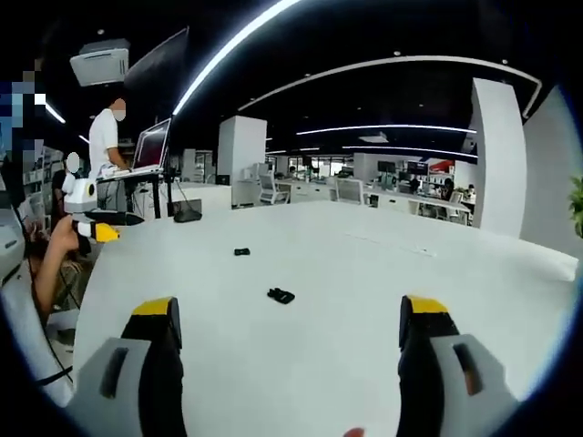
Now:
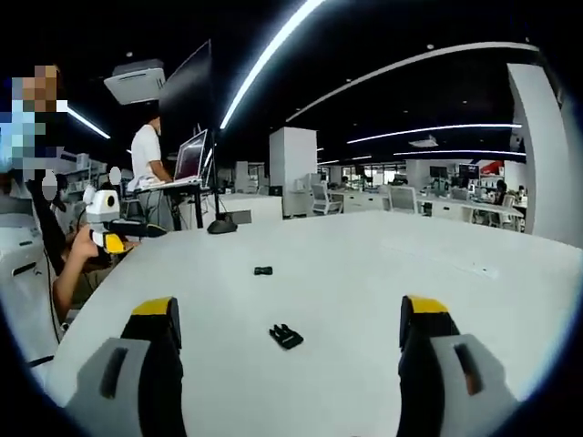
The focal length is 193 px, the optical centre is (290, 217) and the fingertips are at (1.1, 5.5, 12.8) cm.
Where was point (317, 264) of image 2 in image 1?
[286, 247]
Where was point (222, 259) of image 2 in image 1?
[201, 245]
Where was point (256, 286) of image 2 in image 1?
[238, 267]
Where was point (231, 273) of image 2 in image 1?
[212, 257]
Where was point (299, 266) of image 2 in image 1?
[271, 249]
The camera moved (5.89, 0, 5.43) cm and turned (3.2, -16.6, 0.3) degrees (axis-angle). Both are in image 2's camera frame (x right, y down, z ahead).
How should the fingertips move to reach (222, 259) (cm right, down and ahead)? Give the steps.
In image 1: (201, 245)
Lens distortion: too large to triangulate
Depth by eye ~ 35.3 cm
Right of the camera ~ -13.3 cm
Down from the camera ~ 8.2 cm
From the fingertips = (right, down, depth) - fingertips = (-13.3, 8.2, 35.3) - (1.1, 5.5, 12.8) = (-14.4, 2.7, 22.5) cm
Between the fingers? no
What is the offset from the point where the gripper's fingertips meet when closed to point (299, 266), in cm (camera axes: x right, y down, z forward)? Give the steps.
In image 1: (271, 249)
Lens distortion: small
Corrected for the turn = (271, 249) rotated by (-3.2, 16.6, -0.3) degrees = (328, 261)
Disparity in x = 328 - 299 = 29 px
Pixels from centre = 328 - 290 = 38 px
Depth = (focal length * move right - pixels from centre * move ahead) / disparity = (193 * 5.89 - 38 * 5.43) / 29 = (1136.77 - 206.34) / 29 = 930.43 / 29 = 32.1 cm
Right of the camera ~ 1.4 cm
Down from the camera ~ 8.3 cm
From the fingertips = (right, down, depth) - fingertips = (1.4, 8.3, 32.1) - (1.1, 5.5, 12.8) = (0.3, 2.8, 19.3) cm
Between the fingers? no
